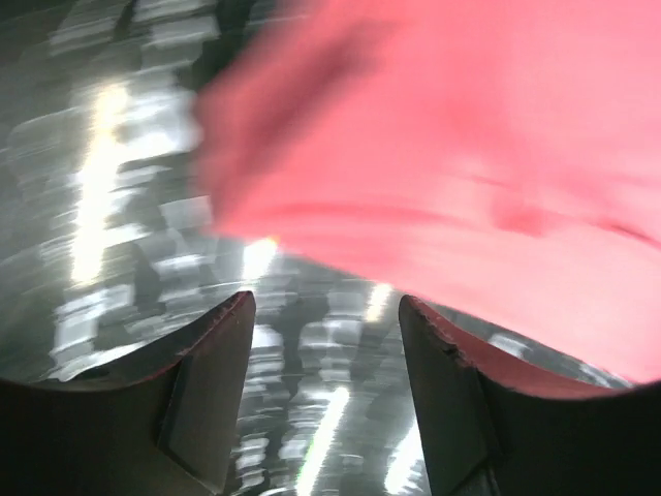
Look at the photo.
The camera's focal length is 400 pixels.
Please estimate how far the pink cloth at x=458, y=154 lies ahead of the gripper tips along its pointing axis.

about 12.5 centimetres

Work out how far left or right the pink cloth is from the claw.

right by 7.9 centimetres

